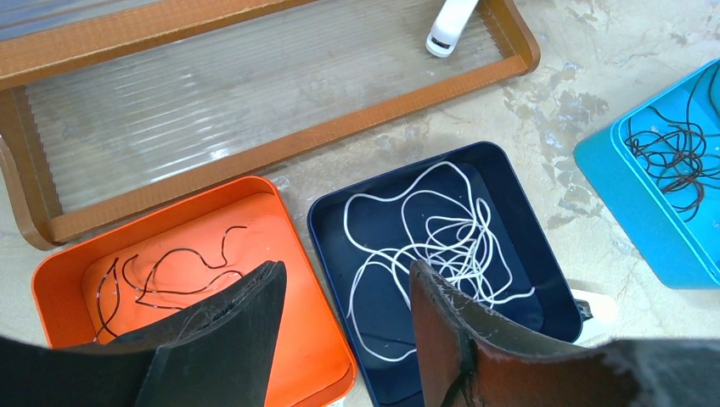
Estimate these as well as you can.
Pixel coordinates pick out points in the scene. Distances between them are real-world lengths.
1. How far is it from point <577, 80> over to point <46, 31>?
approx 47.5 cm
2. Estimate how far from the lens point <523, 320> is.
34.1 cm.
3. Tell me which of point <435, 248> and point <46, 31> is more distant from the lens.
point <435, 248>
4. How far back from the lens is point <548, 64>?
Close to 41.8 cm.
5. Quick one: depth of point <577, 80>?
Depth: 41.8 cm.
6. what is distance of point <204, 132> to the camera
About 34.9 cm from the camera.
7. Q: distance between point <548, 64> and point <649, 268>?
Estimated: 24.8 cm.
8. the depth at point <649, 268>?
Roughly 37.6 cm from the viewpoint.
